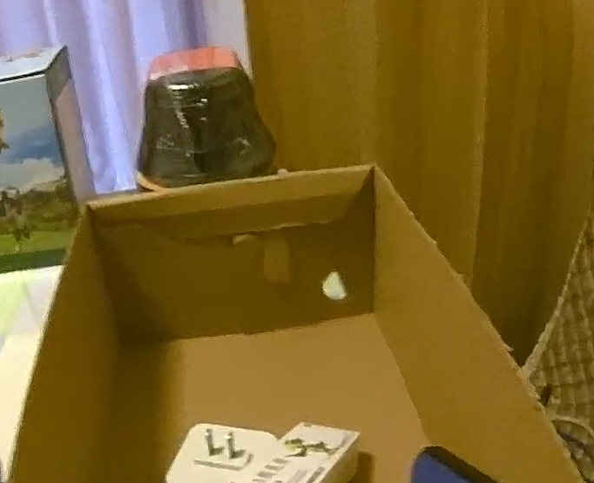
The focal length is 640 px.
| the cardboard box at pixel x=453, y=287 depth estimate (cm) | 33.8 |
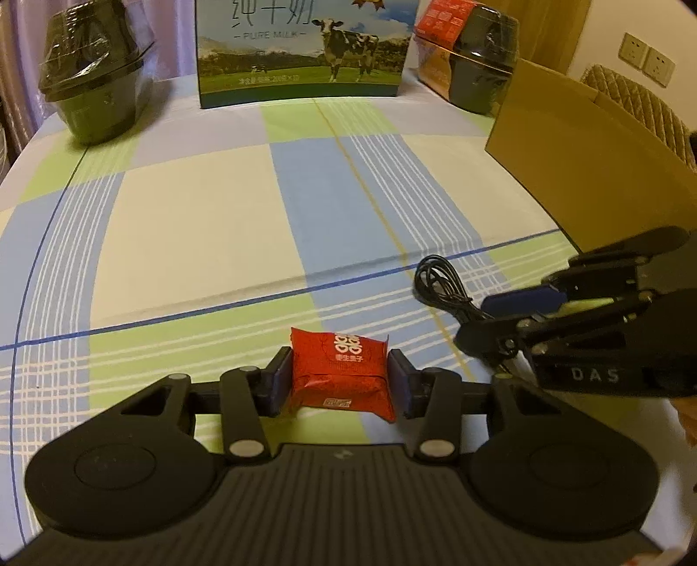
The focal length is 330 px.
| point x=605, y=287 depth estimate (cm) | 13.9 |
